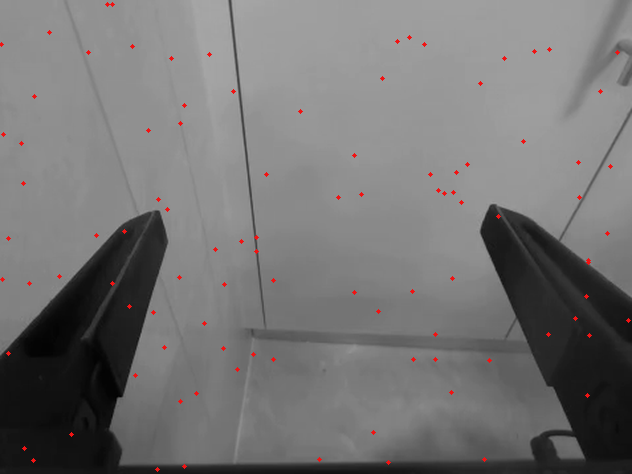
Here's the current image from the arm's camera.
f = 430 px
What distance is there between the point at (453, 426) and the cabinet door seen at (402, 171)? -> A string stretched from the point at (453, 426) to the cabinet door seen at (402, 171) would measure 44.9 centimeters.
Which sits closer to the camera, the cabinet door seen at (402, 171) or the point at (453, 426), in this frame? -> Looking at the cabinet door seen at (402, 171) and the point at (453, 426), the camera sits closer to the cabinet door seen at (402, 171).
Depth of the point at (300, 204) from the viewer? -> From the viewpoint of this photo, the point at (300, 204) is 51.2 centimeters away.
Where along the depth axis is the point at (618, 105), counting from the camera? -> The picture puts the point at (618, 105) at a depth of 43.7 centimeters.
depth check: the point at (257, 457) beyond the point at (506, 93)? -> yes
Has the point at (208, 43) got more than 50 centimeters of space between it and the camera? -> no
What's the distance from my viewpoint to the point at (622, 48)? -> Along the camera's viewing axis, the point at (622, 48) is 39.7 centimeters out.
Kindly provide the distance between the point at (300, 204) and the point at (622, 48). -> The segment joining the point at (300, 204) and the point at (622, 48) has a length of 33.8 centimeters.
